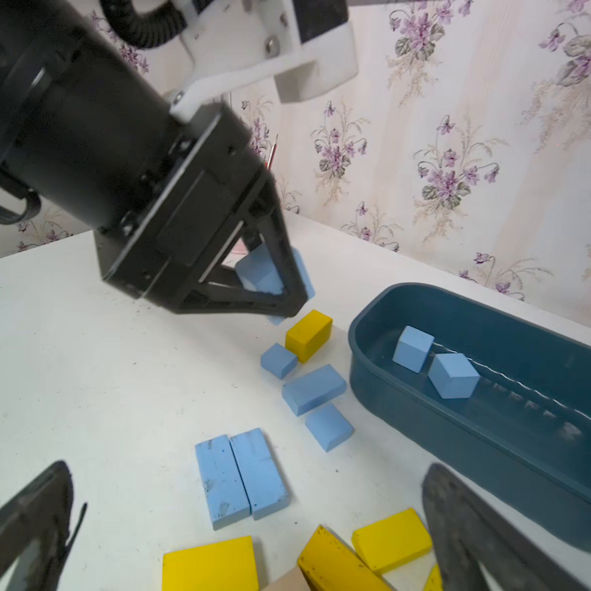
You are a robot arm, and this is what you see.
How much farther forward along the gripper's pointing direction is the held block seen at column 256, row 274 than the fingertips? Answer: Depth-wise, along the approach, the held block seen at column 256, row 274 lies in front of the fingers by 82 millimetres.
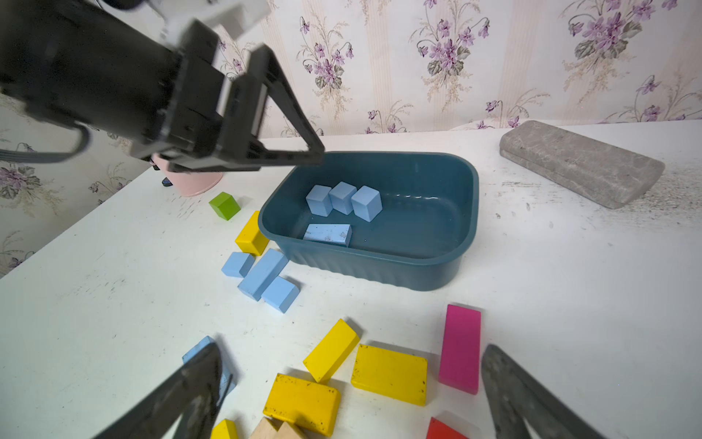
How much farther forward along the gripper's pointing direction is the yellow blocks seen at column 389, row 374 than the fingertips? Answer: Depth-wise, along the approach, the yellow blocks seen at column 389, row 374 lies in front of the fingers by 67 millimetres.
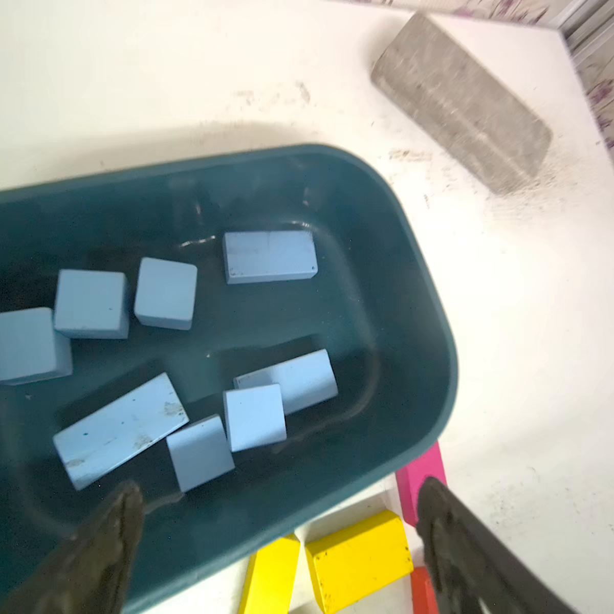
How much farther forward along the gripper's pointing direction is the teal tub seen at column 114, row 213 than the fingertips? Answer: Depth-wise, along the approach, the teal tub seen at column 114, row 213 lies in front of the fingers by 126 millimetres.
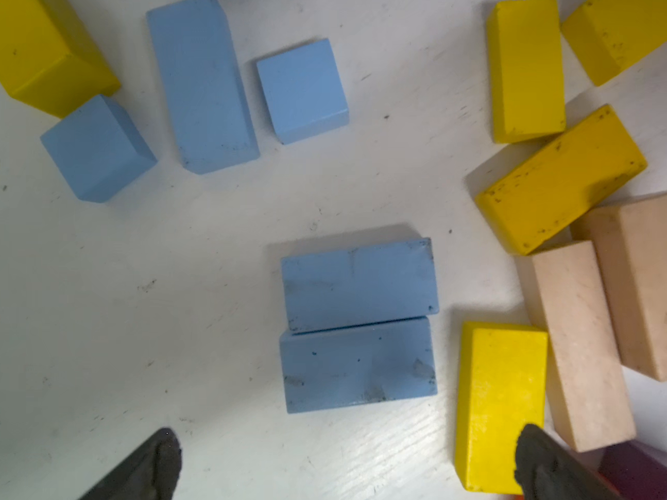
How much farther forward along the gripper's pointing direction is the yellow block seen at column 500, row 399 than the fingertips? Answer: Depth-wise, along the approach, the yellow block seen at column 500, row 399 lies in front of the fingers by 34 millimetres.
